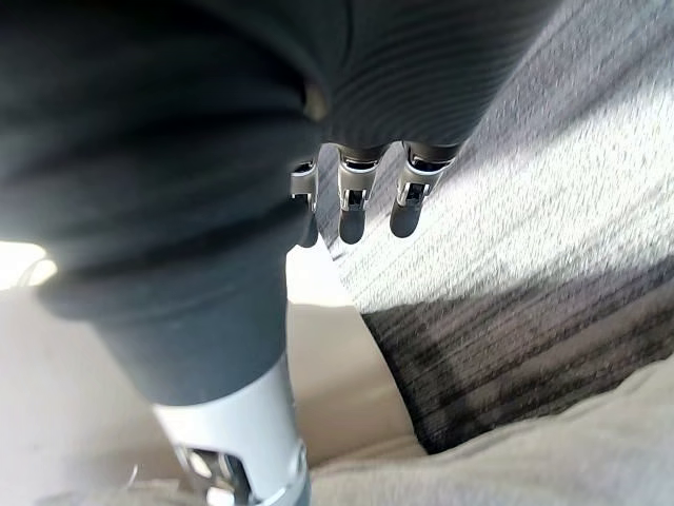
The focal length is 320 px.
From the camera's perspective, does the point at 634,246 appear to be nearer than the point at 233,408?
No

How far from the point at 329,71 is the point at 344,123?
0.070ft

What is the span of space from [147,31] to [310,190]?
129 mm

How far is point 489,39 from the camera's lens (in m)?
0.061

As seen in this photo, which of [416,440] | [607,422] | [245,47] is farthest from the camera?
[416,440]

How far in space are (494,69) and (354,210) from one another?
0.387 ft

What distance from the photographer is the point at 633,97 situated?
21.4 cm

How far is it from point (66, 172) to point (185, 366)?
1.47 inches

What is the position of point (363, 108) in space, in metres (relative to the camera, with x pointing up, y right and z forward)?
(0.037, 0.008, 0.074)

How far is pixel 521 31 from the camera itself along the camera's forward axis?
0.060m

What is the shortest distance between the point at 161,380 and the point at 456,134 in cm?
9.6

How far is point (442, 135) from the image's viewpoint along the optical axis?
3.53 inches

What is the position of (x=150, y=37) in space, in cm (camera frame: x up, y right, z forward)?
(2.7, -2.1, 3.7)

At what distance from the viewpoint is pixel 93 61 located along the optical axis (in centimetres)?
3.6

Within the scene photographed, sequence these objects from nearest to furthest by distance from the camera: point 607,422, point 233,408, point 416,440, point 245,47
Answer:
1. point 245,47
2. point 233,408
3. point 607,422
4. point 416,440

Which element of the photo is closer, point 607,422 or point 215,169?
point 215,169

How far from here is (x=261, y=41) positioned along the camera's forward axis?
0.044 metres

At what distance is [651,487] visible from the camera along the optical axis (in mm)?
113

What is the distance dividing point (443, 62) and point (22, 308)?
0.900ft

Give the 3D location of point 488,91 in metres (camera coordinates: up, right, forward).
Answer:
(0.042, 0.038, 0.076)

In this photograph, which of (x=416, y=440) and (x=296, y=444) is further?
(x=416, y=440)

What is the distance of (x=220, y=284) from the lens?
5.6 centimetres

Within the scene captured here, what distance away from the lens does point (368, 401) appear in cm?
31.0
